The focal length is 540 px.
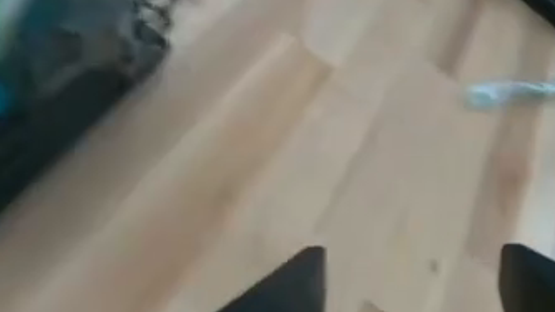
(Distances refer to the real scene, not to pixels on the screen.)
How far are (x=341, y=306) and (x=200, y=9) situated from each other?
0.692 feet

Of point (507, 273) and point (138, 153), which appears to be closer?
point (507, 273)

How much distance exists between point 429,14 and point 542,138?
0.500ft

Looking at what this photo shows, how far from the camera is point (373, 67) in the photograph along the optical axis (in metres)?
0.407

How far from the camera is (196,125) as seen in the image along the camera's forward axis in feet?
1.042

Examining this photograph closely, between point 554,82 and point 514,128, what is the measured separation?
11.1 centimetres

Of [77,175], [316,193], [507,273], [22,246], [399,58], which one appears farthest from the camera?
[399,58]

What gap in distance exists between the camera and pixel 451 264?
33.2cm

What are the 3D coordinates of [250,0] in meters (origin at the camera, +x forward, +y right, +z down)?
(0.390, -0.017, -0.109)

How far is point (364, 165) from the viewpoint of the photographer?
1.150 ft

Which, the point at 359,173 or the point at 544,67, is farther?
the point at 544,67

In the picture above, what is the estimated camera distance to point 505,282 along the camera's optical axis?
9.6cm

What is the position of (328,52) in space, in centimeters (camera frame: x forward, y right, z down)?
(39.5, 3.8, -7.6)

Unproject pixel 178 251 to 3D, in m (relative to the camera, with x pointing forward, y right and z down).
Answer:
(0.273, -0.047, 0.047)

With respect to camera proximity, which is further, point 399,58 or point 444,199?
point 399,58

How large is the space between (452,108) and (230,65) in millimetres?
183

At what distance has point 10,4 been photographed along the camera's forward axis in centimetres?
20.4

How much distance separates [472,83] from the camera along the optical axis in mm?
448

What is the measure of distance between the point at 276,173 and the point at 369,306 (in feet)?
0.306

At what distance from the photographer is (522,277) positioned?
86 mm

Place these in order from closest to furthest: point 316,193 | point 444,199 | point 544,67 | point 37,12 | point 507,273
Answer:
point 507,273
point 37,12
point 316,193
point 444,199
point 544,67

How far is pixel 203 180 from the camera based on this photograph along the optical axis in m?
0.300

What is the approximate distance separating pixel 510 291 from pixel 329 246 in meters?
0.215
